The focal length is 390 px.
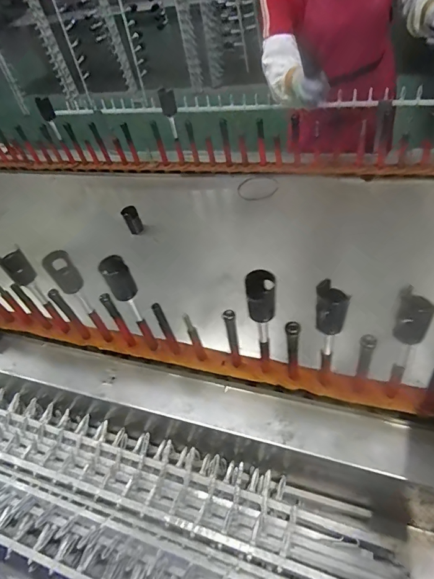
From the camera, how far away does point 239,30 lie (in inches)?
94.68

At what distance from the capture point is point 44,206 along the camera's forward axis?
1267 mm

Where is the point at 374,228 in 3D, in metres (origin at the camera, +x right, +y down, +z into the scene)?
(0.396, -0.154, 0.984)

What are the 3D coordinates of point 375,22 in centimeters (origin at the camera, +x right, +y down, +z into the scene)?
(47.9, -80.6, 118.1)

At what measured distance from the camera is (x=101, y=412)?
81.7cm

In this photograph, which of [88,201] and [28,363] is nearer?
[28,363]

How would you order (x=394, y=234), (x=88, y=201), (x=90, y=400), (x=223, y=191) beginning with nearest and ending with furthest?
(x=90, y=400), (x=394, y=234), (x=223, y=191), (x=88, y=201)

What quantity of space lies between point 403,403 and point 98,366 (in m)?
0.55

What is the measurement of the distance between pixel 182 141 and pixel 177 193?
0.489ft

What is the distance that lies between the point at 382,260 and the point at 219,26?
206.8 cm

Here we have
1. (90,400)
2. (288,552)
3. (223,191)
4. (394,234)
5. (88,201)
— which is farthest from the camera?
(88,201)

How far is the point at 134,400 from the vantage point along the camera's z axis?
72.7 cm

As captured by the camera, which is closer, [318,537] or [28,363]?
[318,537]

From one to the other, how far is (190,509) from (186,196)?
2.728ft

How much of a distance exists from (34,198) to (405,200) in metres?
1.14

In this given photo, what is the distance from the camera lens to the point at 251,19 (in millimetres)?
2415

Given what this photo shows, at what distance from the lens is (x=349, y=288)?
3.365 feet

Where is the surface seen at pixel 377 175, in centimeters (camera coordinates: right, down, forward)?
(41.5, -29.4, 101.1)

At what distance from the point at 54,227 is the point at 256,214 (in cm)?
63.8

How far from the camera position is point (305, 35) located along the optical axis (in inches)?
48.50

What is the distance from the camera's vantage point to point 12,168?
4.635ft

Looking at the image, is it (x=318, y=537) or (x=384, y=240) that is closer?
(x=318, y=537)

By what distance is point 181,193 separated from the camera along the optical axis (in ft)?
3.87
